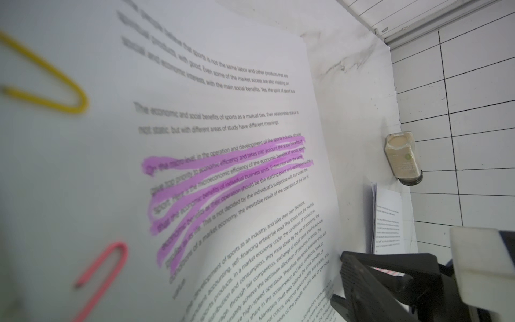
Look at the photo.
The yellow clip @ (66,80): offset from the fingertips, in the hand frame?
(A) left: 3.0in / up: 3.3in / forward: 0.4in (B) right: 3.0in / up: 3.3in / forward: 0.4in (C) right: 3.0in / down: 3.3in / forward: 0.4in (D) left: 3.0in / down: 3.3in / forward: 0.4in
A

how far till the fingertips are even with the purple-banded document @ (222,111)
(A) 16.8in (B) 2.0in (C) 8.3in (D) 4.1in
B

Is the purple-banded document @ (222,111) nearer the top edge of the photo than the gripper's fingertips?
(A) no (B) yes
B

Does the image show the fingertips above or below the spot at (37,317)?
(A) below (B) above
B

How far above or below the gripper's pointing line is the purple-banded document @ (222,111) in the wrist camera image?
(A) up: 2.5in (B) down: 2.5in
A

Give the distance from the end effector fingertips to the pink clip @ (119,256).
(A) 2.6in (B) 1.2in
A

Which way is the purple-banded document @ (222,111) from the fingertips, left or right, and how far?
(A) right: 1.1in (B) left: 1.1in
B

